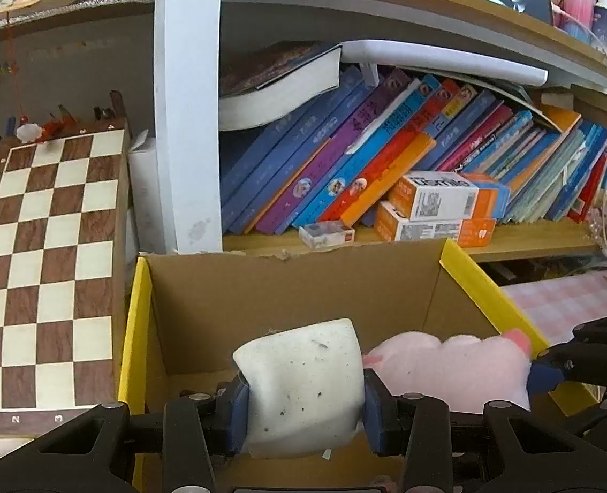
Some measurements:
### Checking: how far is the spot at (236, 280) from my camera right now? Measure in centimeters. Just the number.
27.8

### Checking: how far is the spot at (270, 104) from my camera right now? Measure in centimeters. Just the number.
33.6

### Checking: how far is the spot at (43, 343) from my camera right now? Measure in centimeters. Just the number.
23.3

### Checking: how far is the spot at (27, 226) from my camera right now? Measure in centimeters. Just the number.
27.5

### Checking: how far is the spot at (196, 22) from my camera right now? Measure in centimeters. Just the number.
24.5

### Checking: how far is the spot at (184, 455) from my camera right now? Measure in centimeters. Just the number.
7.0

